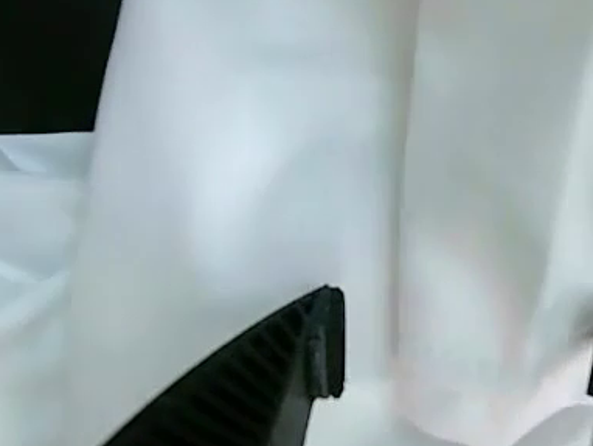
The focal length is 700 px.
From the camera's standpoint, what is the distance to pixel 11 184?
0.572 feet

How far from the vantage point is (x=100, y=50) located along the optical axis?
7.28 inches

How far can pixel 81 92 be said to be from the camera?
7.40 inches

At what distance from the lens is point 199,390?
4.26 inches

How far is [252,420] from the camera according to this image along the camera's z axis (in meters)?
0.104
